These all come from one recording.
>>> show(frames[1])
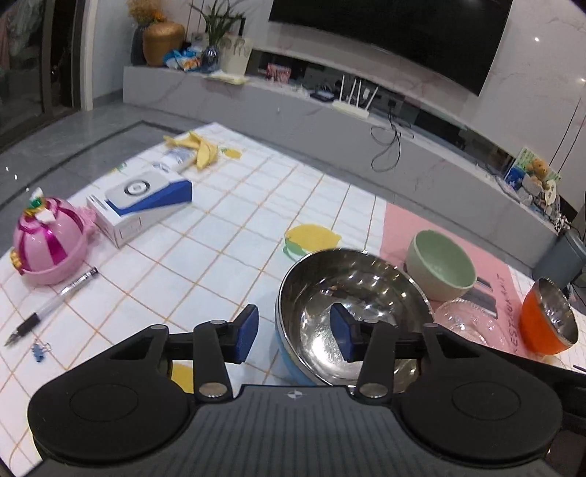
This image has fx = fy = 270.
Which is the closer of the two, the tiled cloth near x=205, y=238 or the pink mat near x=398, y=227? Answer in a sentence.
That would be the tiled cloth.
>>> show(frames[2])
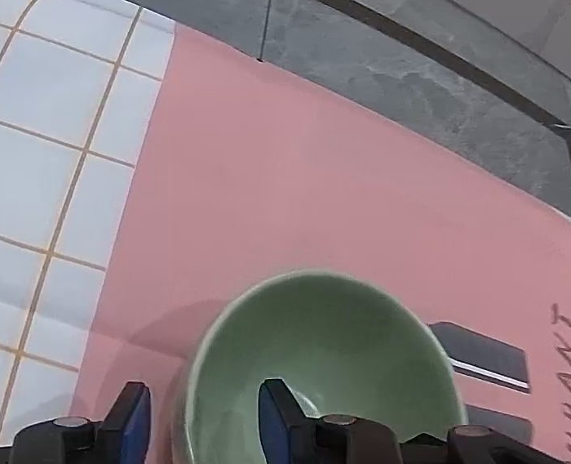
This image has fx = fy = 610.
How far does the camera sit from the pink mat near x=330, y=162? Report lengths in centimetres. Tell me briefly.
Maybe 28.2 centimetres.
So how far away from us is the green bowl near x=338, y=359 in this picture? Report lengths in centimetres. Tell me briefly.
19.7 centimetres or so.
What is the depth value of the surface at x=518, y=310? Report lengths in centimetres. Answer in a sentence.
I'd estimate 30.1 centimetres.
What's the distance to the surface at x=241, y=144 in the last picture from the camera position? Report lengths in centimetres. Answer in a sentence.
It's roughly 26.2 centimetres from the lens.
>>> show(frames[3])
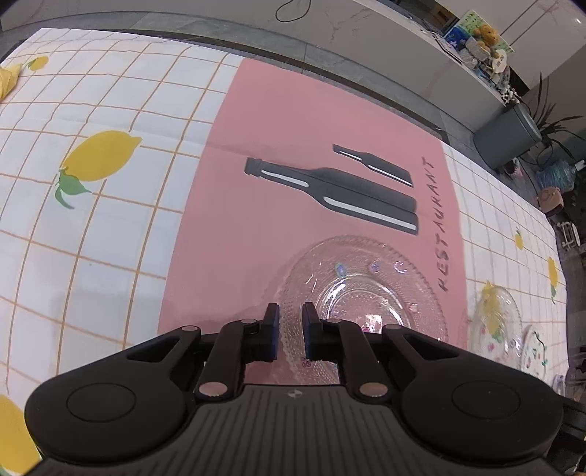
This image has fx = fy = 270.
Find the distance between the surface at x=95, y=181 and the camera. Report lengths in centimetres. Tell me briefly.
Approximately 16.1 centimetres.
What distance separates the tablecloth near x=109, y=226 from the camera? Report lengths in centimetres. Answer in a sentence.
It's 15.7 centimetres away.
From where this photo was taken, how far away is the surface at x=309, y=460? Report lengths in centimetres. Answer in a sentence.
I'd estimate 3.8 centimetres.
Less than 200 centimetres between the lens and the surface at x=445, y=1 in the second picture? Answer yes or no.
Yes.
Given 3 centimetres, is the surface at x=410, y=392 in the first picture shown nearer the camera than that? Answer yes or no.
No.
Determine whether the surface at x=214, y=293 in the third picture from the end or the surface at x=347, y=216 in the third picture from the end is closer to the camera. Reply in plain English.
The surface at x=214, y=293 in the third picture from the end, it seems.
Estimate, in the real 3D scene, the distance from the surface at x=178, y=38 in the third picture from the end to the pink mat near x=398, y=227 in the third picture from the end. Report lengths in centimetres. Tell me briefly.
~183.2 centimetres
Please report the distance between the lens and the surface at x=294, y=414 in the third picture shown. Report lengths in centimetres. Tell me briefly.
Looks like 5.1 centimetres.
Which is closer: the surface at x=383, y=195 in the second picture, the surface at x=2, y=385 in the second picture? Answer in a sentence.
The surface at x=2, y=385 in the second picture is closest.
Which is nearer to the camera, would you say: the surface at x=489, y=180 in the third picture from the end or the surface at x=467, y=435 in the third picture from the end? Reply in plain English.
Going with the surface at x=467, y=435 in the third picture from the end.
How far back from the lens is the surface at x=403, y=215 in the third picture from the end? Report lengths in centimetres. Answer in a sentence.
The camera is 42.7 centimetres from the surface at x=403, y=215 in the third picture from the end.
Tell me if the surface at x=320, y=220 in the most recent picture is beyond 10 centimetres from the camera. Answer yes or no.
Yes.
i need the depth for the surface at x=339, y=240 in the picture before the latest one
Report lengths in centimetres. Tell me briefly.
26.3 centimetres.
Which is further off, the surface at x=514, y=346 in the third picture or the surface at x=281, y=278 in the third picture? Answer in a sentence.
The surface at x=514, y=346 in the third picture is further away.
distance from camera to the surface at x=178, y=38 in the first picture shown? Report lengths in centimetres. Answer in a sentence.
It's about 128.5 centimetres away.
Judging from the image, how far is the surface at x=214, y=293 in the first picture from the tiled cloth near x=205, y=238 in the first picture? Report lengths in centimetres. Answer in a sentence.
That's roughly 7.3 centimetres.
